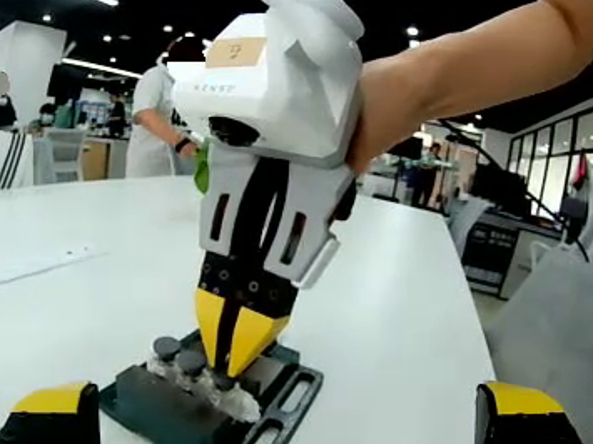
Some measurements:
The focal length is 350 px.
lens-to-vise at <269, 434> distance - 22.4 cm.
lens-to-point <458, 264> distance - 84.2 cm.
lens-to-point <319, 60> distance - 14.2 cm.
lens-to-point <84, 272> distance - 42.4 cm.
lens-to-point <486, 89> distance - 20.3 cm.
